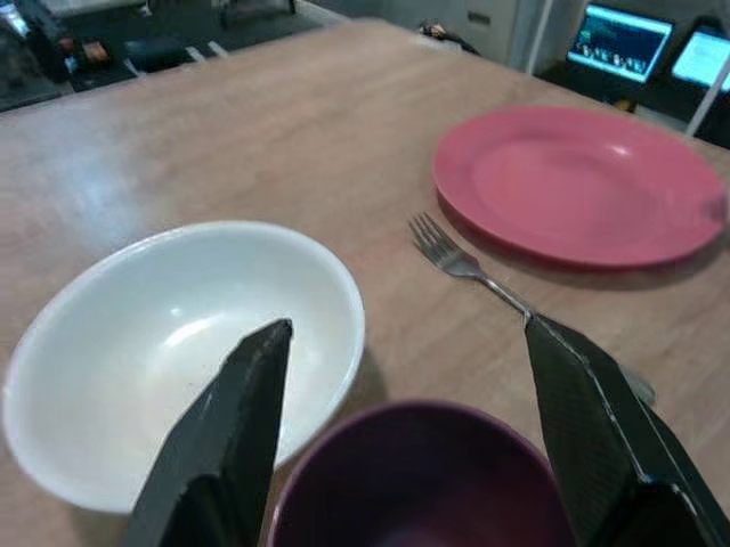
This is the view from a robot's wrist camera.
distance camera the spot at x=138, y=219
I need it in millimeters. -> roughly 357 millimetres
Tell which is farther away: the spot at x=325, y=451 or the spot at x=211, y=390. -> the spot at x=325, y=451
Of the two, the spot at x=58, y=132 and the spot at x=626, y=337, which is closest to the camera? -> the spot at x=626, y=337
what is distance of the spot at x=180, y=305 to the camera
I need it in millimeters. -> roughly 262 millimetres
